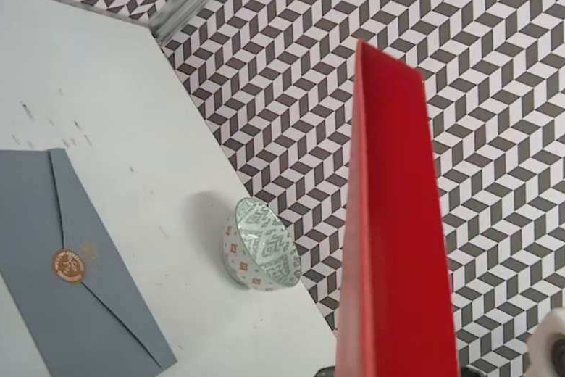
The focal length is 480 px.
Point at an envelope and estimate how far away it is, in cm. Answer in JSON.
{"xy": [101, 342], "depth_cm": 40.2}
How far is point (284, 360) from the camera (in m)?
0.60
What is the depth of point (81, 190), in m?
0.48
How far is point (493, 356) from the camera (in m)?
0.74
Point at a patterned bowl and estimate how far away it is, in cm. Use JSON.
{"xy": [279, 260], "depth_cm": 62.3}
